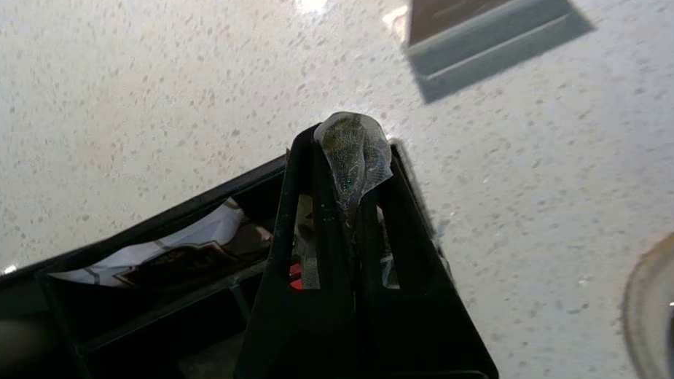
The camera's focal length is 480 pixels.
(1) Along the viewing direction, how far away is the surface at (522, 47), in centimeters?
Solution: 29.2 centimetres
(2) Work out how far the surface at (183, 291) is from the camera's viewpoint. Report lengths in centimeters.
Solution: 22.4 centimetres
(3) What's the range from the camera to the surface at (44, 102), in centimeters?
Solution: 31.1 centimetres
